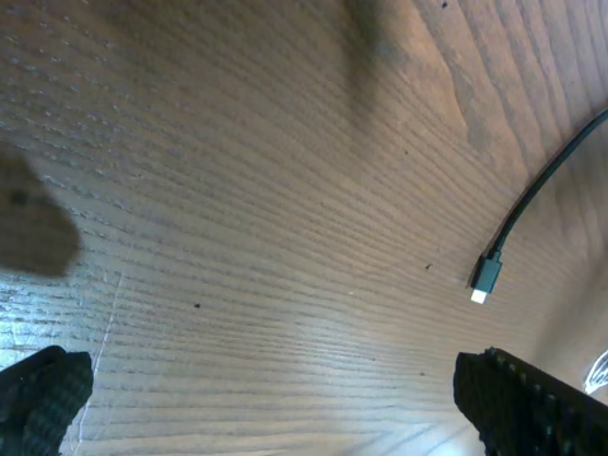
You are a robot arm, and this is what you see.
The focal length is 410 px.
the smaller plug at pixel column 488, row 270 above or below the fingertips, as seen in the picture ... above
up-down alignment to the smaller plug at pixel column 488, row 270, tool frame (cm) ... down: 6.1
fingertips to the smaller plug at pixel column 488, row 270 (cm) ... 20.2
